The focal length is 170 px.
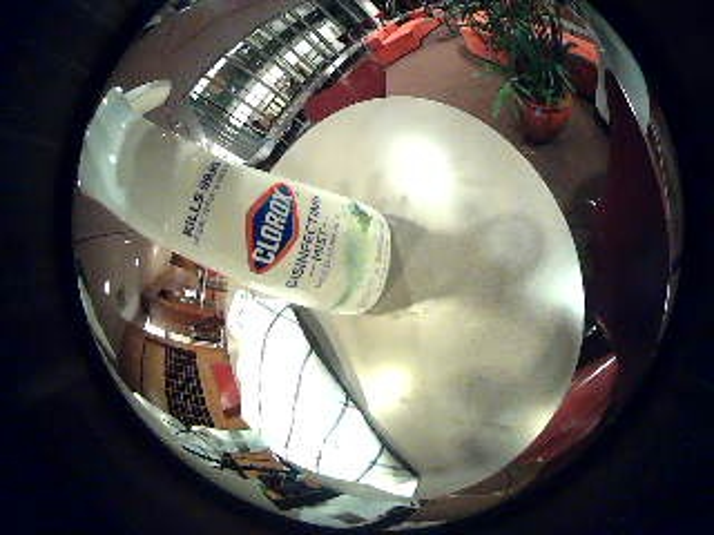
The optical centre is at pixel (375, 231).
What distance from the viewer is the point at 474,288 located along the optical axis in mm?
107

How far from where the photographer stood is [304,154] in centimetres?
39.7

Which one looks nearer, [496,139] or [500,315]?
[500,315]

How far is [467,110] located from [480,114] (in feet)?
0.45

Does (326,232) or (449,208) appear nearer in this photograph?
(326,232)

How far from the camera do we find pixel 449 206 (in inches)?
5.47

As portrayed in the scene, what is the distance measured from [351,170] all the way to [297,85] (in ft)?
16.80

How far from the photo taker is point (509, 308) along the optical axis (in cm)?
8.7

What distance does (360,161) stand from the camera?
0.24m

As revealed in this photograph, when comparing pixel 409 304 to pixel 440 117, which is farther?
pixel 440 117

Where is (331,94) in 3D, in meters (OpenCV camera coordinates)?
(-0.199, -0.544, 0.577)

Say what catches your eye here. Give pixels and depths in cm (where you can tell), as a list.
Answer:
- red chair (574,406)
- metal railing (280,72)
- white cloth (302,402)
- round white table (480,279): 10.6 cm
- white spray bottle (280,235): 7.3 cm
- potted green plant (536,79)

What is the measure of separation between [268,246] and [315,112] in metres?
0.91

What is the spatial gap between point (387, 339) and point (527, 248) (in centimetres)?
13.4

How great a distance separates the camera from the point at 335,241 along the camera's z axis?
0.333ft

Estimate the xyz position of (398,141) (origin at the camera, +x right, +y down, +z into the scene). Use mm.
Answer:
(26, -108, 205)

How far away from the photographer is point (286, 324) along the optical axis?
15.7 cm

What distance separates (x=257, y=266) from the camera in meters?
0.07
